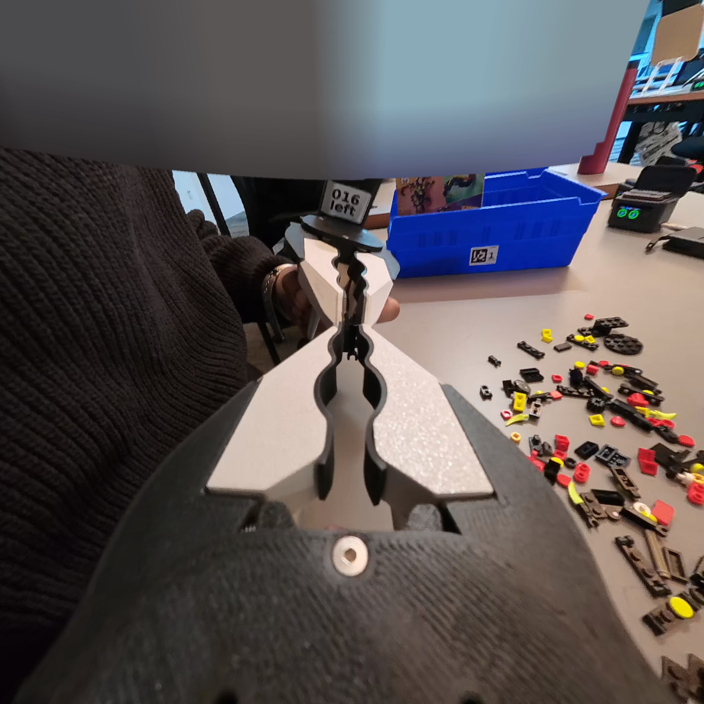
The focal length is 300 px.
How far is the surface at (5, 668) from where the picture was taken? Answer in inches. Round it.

That's 5 in.

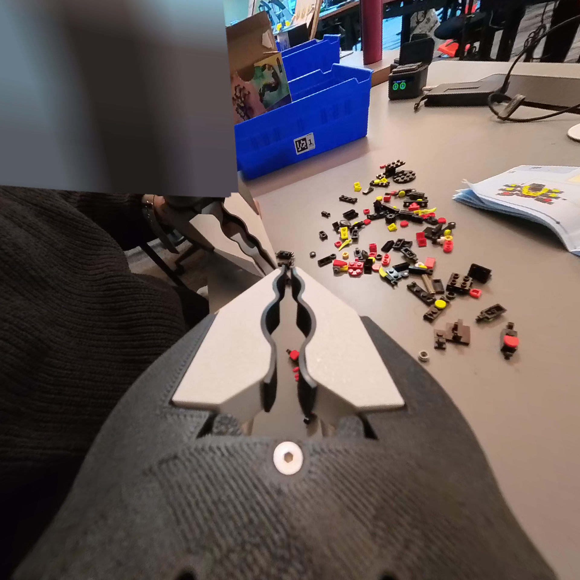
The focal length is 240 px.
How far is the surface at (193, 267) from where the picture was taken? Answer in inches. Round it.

That's 62 in.

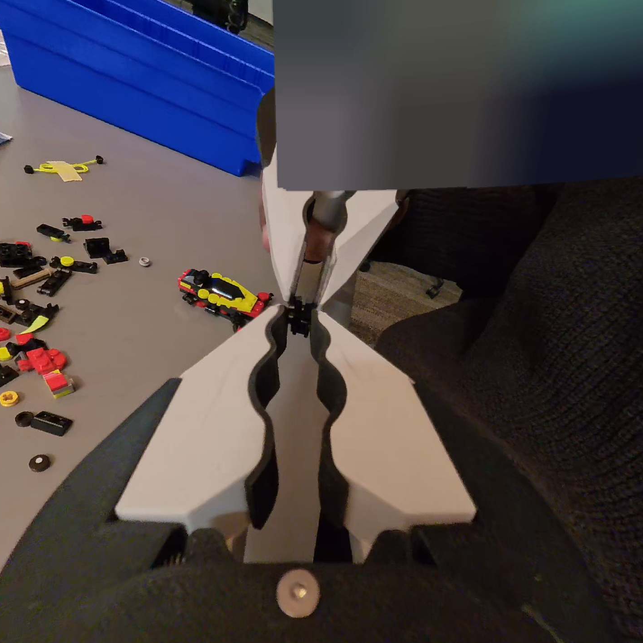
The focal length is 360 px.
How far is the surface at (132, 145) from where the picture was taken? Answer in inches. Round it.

That's 16 in.

